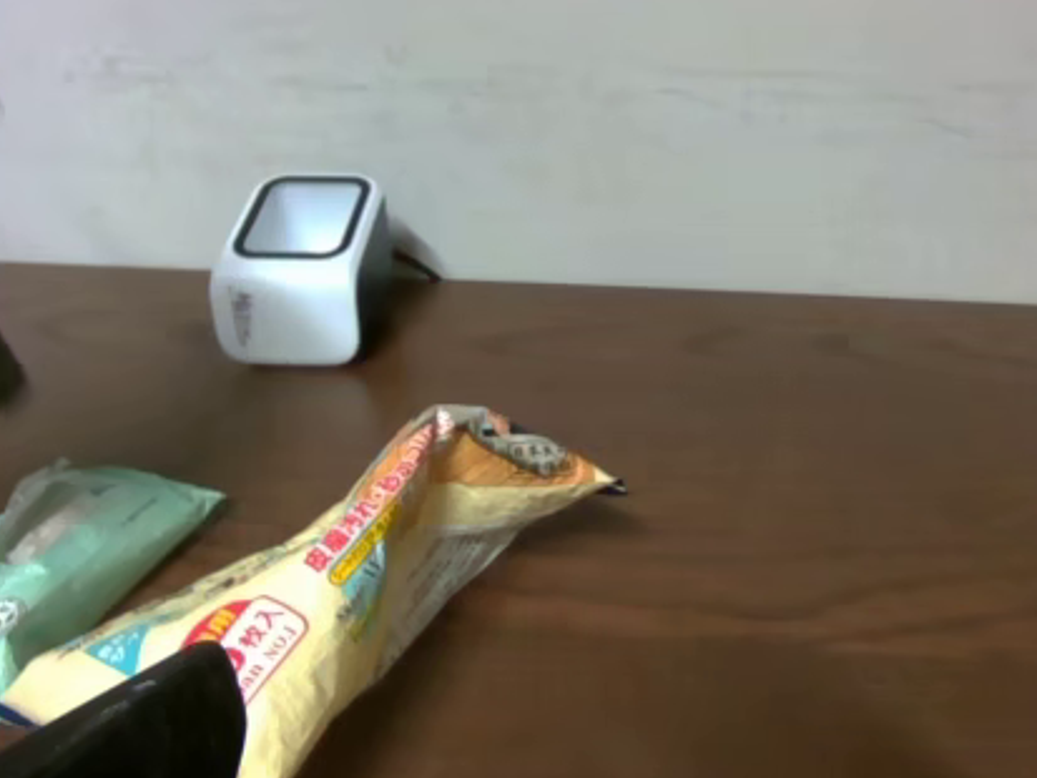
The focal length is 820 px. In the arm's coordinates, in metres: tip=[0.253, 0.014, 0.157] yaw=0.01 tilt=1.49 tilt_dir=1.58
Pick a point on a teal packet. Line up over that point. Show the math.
Teal packet: pixel (26, 580)
Spot straight below the gripper: below the picture
Error right in the picture ≈ -0.220 m
Error up in the picture ≈ 0.156 m
Picture right, in the arm's axes = (cos(yaw), sin(yaw)) = (cos(0.01), sin(0.01)) = (1.000, 0.010)
Picture up, in the arm's axes = (-sin(yaw), cos(yaw)) = (-0.010, 1.000)
Move = error right × picture right + error up × picture up = -0.220 × (1.000, 0.010) + 0.156 × (-0.010, 1.000) = (-0.222, 0.154) m
New position = tip + move = (0.253, 0.014) + (-0.222, 0.154) = (0.031, 0.168) m
Distance to move = √((-0.222)² + 0.154²) = 0.270 m
Lined up already (within 0.02 m)? 0.270 ≥ 0.02, so no
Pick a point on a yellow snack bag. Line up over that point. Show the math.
Yellow snack bag: pixel (315, 611)
Spot straight below the gripper: below the picture
Error right in the picture ≈ -0.094 m
Error up in the picture ≈ 0.111 m
Picture right, in the arm's axes = (cos(yaw), sin(yaw)) = (cos(0.01), sin(0.01)) = (1.000, 0.010)
Picture up, in the arm's axes = (-sin(yaw), cos(yaw)) = (-0.010, 1.000)
Move = error right × picture right + error up × picture up = -0.094 × (1.000, 0.010) + 0.111 × (-0.010, 1.000) = (-0.095, 0.110) m
New position = tip + move = (0.253, 0.014) + (-0.095, 0.110) = (0.158, 0.124) m
Distance to move = √((-0.095)² + 0.110²) = 0.145 m
Lined up already (within 0.02 m)? 0.145 ≥ 0.02, so no
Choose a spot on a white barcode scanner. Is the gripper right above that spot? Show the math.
White barcode scanner: pixel (305, 264)
Spot straight below the gripper: below the picture
Error right in the picture ≈ -0.197 m
Error up in the picture ≈ 0.390 m
Picture right, in the arm's axes = (cos(yaw), sin(yaw)) = (cos(0.01), sin(0.01)) = (1.000, 0.010)
Picture up, in the arm's axes = (-sin(yaw), cos(yaw)) = (-0.010, 1.000)
Move = error right × picture right + error up × picture up = -0.197 × (1.000, 0.010) + 0.390 × (-0.010, 1.000) = (-0.201, 0.388) m
New position = tip + move = (0.253, 0.014) + (-0.201, 0.388) = (0.052, 0.402) m
Distance to move = √((-0.201)² + 0.388²) = 0.437 m
Lined up (within 0.02 m)? 0.437 ≥ 0.02, so no
